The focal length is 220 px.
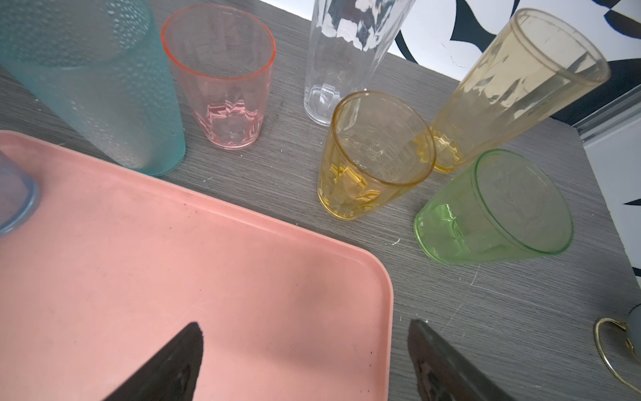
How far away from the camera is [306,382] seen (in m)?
0.171

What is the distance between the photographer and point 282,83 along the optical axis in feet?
0.973

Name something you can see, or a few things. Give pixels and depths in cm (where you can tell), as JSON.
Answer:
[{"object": "teal glass", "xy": [104, 87]}, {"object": "tray", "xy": [207, 294], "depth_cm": 18.1}, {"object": "pink glass", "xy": [222, 79]}]

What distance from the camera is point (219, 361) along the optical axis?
16.5 centimetres

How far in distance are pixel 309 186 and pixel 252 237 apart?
7.9 centimetres

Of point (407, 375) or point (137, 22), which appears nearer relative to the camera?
point (137, 22)

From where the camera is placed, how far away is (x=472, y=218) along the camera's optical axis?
0.561 ft

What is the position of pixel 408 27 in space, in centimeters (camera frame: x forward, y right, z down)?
(37.6, 17.2, -27.5)

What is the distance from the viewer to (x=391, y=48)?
0.405 metres

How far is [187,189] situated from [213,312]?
10.1cm

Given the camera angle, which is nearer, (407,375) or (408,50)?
(407,375)

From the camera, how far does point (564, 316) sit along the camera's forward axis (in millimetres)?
241

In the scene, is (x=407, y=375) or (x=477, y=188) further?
(x=407, y=375)

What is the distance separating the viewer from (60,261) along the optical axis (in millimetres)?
170

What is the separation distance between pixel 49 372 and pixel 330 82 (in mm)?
304

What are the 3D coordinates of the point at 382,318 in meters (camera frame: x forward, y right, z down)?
(0.196, 0.066, 0.096)

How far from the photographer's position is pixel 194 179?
0.722ft

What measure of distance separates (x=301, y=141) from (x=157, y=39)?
0.156 metres
